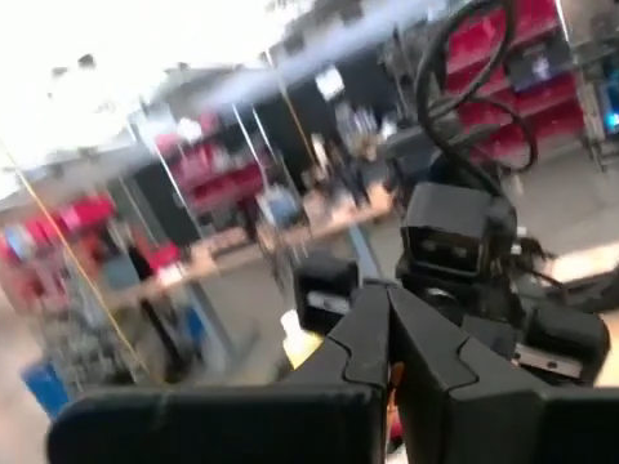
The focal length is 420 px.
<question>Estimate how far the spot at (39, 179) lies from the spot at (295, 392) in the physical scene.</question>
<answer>526 cm</answer>
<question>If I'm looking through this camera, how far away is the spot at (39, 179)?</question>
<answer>450 cm</answer>
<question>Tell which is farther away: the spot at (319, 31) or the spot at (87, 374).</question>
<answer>The spot at (319, 31)</answer>
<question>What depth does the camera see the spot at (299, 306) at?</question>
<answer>29 cm</answer>
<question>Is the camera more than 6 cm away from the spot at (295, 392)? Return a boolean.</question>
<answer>False</answer>
